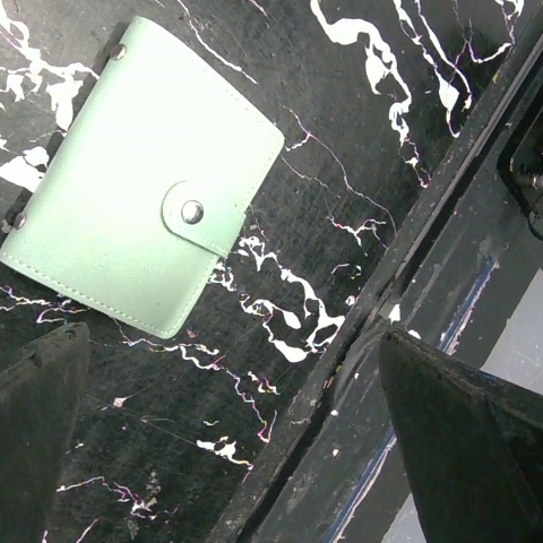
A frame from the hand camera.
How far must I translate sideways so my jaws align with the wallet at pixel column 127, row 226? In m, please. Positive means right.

-0.041

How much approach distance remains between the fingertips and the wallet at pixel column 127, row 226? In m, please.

0.053

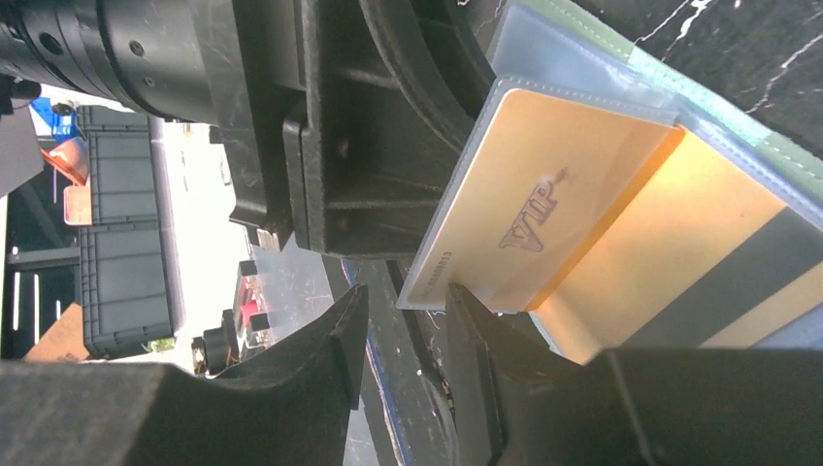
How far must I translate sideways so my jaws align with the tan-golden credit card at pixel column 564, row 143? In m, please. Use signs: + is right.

+0.041

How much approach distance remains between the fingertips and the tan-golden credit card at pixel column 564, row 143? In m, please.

0.006

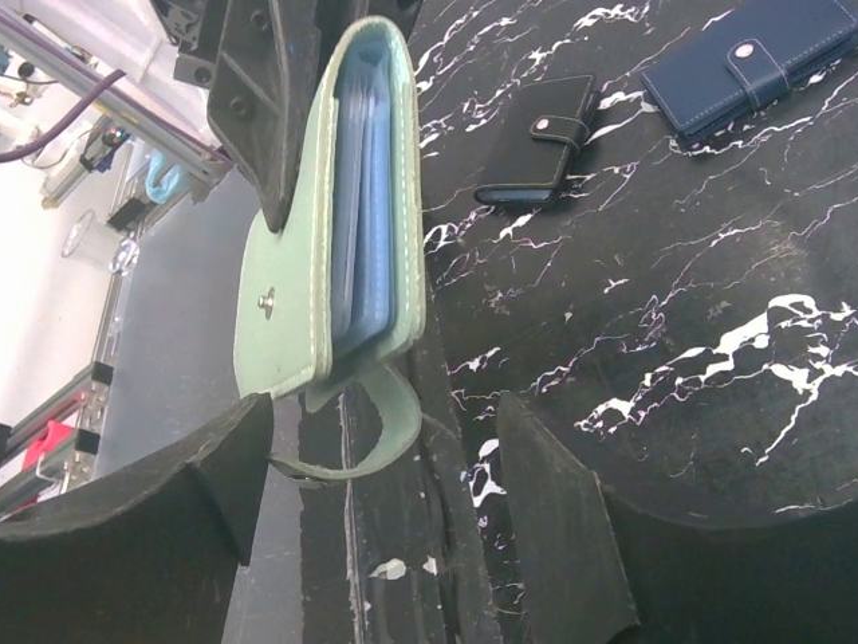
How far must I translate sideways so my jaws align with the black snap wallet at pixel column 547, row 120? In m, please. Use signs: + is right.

+0.123

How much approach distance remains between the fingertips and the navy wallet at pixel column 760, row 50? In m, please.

0.266

